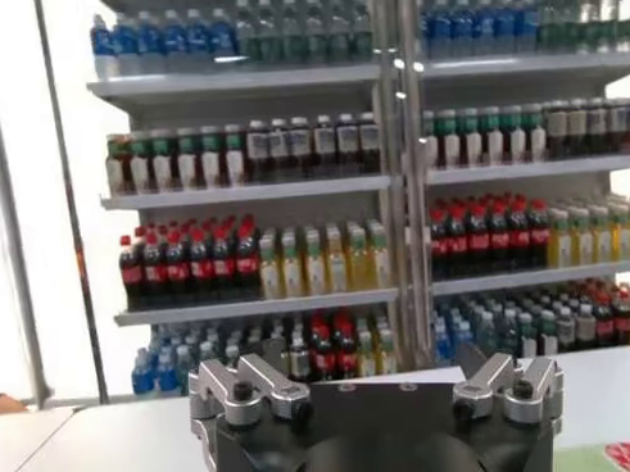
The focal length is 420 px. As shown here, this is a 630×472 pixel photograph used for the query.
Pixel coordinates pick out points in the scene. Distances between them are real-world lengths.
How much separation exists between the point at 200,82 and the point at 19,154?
1.11 metres

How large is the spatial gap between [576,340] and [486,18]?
1117 millimetres

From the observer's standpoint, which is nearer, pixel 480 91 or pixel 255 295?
pixel 255 295

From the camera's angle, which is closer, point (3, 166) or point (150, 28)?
point (150, 28)

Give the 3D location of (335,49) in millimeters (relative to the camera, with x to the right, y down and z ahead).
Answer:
(67, -582, 1328)

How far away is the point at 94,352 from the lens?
4.169ft

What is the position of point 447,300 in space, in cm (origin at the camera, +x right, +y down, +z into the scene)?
(50.3, 24.5, 156.8)

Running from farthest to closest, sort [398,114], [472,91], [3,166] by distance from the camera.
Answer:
[3,166], [472,91], [398,114]

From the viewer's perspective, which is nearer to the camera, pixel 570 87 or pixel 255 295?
pixel 255 295

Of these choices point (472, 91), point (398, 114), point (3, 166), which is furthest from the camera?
point (3, 166)

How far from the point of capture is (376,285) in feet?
4.48

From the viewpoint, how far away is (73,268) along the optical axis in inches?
76.84

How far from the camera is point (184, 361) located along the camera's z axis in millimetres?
1353

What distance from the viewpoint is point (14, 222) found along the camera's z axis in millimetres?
1914

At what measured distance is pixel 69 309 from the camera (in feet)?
6.50

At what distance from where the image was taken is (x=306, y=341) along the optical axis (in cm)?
142.1

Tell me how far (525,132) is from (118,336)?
1.80 m

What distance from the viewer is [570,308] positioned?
1.43m

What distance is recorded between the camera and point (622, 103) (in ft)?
4.44

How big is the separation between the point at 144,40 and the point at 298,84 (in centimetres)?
47.7

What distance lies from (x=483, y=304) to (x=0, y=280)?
6.734 ft

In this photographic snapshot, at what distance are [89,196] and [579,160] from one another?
187.3 cm

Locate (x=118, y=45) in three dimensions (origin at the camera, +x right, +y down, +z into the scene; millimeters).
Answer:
(-583, -568, 1306)
